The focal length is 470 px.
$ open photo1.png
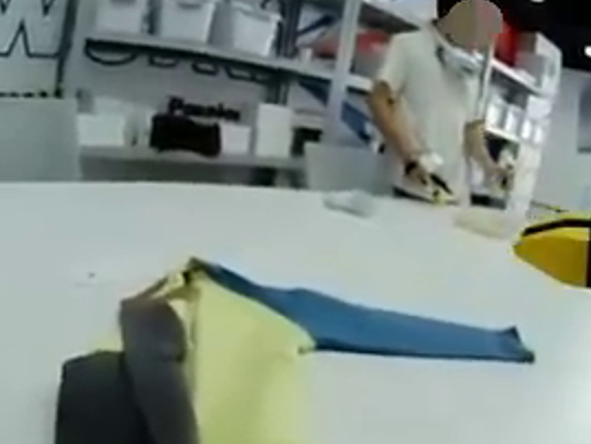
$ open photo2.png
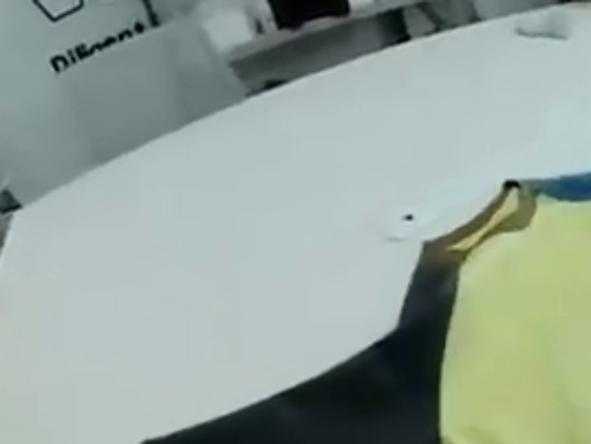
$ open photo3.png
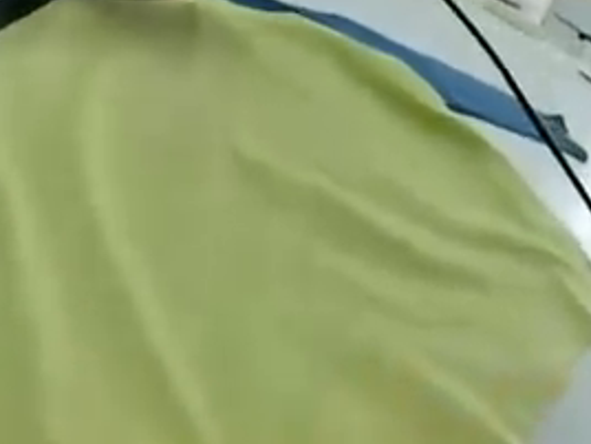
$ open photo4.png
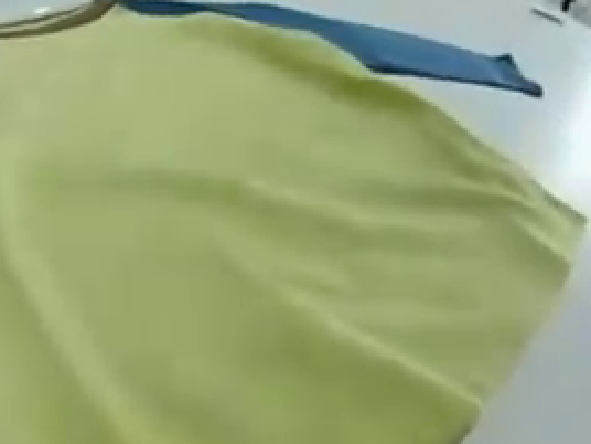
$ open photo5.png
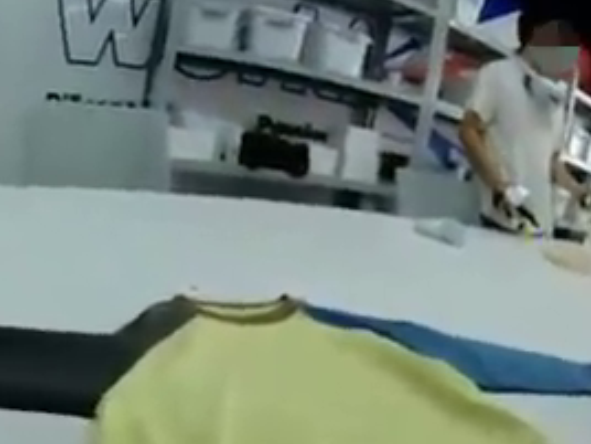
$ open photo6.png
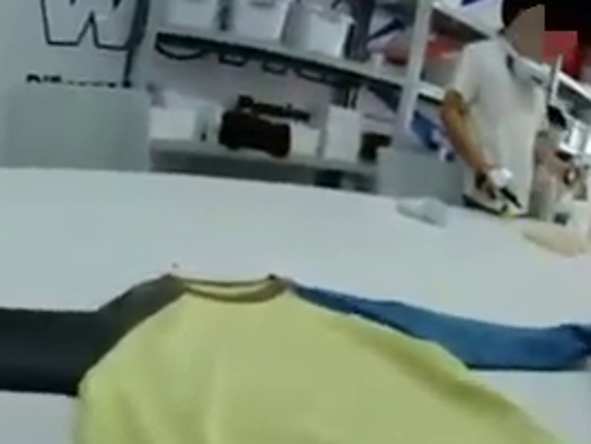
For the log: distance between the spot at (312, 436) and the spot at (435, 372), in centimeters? That's roughly 15.1 cm.
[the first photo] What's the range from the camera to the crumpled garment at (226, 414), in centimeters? Looks like 27.8 cm.
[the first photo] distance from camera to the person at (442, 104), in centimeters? The depth is 166.1 cm.
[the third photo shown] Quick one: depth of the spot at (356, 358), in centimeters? 15.8 cm from the camera.
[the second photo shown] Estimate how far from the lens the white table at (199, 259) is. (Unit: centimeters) I'd estimate 47.8 cm.
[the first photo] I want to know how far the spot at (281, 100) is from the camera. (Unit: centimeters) That's 316.8 cm.
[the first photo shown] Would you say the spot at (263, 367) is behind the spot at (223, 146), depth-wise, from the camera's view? No.
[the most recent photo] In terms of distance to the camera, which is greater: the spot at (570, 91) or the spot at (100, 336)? The spot at (570, 91), by depth.
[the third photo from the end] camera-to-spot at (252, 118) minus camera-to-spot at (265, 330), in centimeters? by 10.2 cm
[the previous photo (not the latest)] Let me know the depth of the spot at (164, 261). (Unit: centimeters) It's 61.8 cm away.
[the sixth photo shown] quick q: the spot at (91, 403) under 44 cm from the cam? Yes.
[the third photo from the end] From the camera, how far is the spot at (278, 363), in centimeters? The spot at (278, 363) sits about 15.0 cm away.
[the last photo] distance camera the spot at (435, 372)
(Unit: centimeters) Roughly 38.9 cm.
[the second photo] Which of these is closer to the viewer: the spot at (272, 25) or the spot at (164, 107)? The nearer one is the spot at (164, 107).
